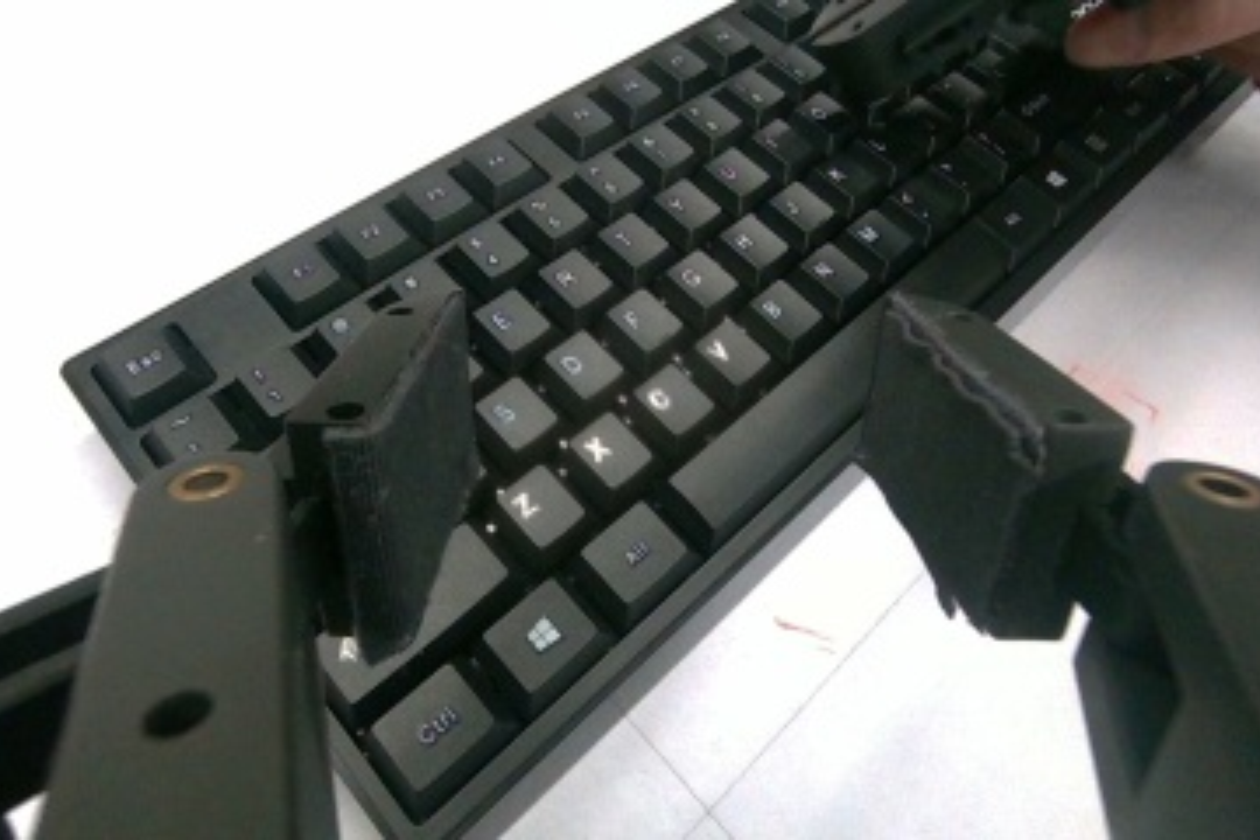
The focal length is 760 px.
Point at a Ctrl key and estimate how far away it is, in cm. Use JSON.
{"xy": [432, 743], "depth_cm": 13.0}
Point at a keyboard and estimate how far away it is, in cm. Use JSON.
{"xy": [673, 232], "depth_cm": 19.0}
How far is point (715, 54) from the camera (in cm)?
22.2
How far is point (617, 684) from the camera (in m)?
0.14
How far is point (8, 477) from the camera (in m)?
0.17
